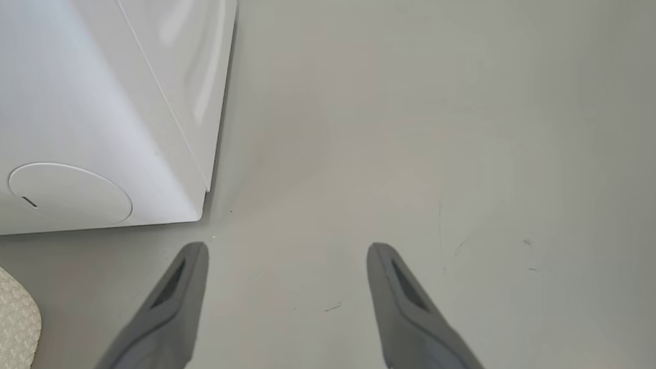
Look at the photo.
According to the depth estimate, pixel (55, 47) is 207 mm from the camera.
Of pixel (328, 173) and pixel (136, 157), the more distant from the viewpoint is pixel (328, 173).
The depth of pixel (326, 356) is 317 mm.
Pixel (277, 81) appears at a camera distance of 523 mm.
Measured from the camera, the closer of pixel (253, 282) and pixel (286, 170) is pixel (253, 282).
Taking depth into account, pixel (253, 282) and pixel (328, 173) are 140 mm apart.
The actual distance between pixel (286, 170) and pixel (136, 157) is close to 174 mm.
